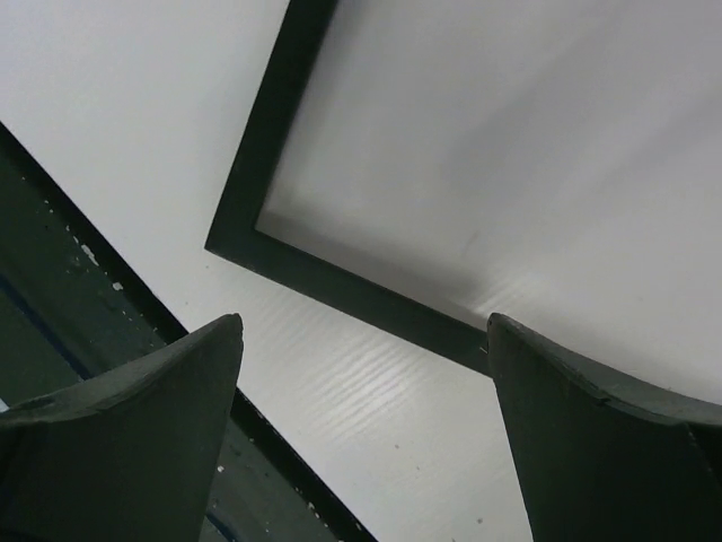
Is the surface at 109,136 at a shallower depth than the surface at 547,90?
=> No
How far is the surface at 504,449 from me, looking through this camera, in metres? Number only.
=> 0.252
What is the depth value of the surface at 552,236, in metres? Number only.
=> 0.227
From the viewpoint of this shot, is the surface at 465,20 under 0.1 m away?
=> No
Depth estimate for the surface at 662,159, please. Report lengths in metres. Number only.
=> 0.213
